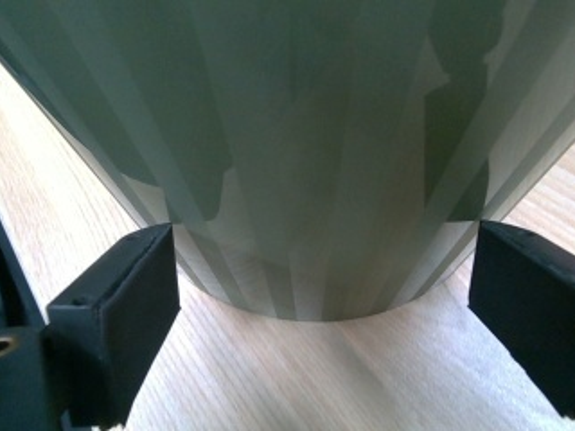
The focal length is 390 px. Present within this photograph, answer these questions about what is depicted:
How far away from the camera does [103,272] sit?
0.07 m

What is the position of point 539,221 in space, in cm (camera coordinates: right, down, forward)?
(10.6, 0.3, 16.2)

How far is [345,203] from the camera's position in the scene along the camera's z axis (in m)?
0.08

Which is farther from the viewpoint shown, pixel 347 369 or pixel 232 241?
pixel 347 369

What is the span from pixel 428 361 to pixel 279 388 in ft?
0.17

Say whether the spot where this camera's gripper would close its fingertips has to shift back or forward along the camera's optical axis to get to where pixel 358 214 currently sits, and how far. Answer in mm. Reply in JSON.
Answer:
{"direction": "back", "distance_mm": 23}

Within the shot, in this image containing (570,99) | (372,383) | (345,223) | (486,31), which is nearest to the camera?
(486,31)

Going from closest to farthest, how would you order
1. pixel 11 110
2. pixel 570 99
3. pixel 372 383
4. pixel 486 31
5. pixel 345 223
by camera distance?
pixel 486 31, pixel 570 99, pixel 345 223, pixel 372 383, pixel 11 110

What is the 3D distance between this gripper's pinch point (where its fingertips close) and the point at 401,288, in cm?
3.6

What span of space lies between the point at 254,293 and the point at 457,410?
0.07 m

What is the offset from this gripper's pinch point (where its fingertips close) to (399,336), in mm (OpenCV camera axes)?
(29, 36, 25)

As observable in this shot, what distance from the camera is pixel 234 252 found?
0.09 metres

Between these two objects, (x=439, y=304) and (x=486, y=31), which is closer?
(x=486, y=31)

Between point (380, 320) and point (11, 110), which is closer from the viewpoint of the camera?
point (380, 320)

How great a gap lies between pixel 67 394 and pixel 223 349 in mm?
80

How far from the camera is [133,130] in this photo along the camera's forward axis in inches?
2.62

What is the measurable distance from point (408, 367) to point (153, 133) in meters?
0.11

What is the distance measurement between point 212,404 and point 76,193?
0.12 meters

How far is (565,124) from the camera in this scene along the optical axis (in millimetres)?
78

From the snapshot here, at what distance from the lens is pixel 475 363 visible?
0.13m

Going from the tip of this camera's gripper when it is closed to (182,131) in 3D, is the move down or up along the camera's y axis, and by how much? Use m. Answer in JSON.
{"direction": "up", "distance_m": 0.020}

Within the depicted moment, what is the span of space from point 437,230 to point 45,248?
15.6 centimetres

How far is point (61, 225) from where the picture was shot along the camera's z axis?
171 mm

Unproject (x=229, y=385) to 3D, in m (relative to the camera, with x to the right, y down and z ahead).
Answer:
(-0.019, 0.056, 0.130)

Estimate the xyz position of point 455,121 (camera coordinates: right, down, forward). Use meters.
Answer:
(0.029, -0.017, 0.068)

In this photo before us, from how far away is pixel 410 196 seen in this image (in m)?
0.09

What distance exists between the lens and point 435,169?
7.9 centimetres
